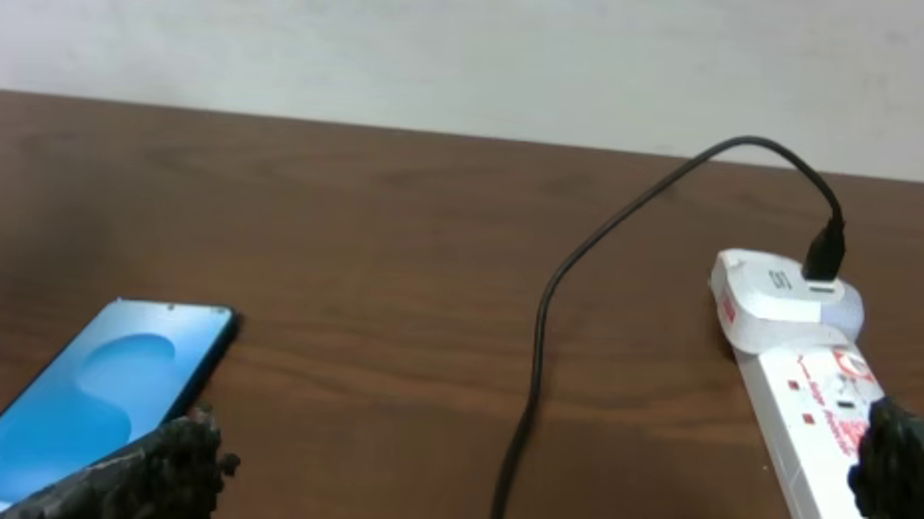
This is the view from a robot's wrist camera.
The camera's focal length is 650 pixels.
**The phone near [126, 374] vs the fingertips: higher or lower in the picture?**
The phone near [126, 374] is higher in the picture.

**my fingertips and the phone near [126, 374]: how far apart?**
29.0 centimetres, roughly.

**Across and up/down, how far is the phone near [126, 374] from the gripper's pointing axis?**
Shift 19.2 centimetres to the left and 11.6 centimetres down.

